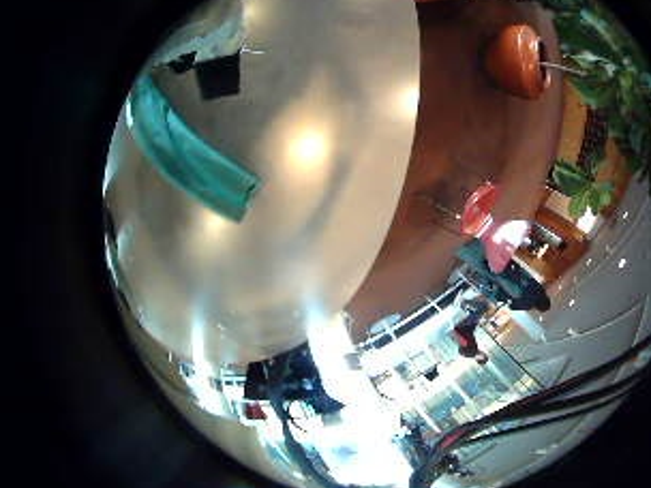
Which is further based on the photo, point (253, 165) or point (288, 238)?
point (288, 238)

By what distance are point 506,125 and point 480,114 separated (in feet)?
1.979

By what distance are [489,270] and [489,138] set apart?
5.460 feet

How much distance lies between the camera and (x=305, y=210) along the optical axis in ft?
0.487

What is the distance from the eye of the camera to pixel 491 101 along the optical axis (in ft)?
1.597

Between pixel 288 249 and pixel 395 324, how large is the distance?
335.2 centimetres

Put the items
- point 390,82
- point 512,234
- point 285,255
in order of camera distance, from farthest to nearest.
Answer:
point 512,234 → point 285,255 → point 390,82

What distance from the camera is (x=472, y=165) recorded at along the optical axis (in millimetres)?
925

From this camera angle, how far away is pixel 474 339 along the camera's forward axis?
152.1 cm

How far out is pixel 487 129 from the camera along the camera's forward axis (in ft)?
2.209

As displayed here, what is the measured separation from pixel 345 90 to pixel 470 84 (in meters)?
1.433

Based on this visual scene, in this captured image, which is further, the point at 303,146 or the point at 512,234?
the point at 512,234

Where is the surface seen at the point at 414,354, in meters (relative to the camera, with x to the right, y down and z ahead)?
(1.900, 2.938, 3.319)

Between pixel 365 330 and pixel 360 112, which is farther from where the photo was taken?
pixel 365 330

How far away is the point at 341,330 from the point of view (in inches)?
14.61

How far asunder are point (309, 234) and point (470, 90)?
1499mm

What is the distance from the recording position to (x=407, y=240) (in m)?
1.384

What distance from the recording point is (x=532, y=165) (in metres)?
0.973

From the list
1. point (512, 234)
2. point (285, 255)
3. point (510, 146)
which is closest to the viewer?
point (285, 255)

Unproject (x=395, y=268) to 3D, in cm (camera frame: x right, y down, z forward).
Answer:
(71.7, 28.6, 162.4)

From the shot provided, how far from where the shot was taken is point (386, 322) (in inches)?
99.57

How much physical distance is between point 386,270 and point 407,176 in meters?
1.017

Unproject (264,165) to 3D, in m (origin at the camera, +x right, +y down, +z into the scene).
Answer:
(-0.050, -0.056, 0.118)
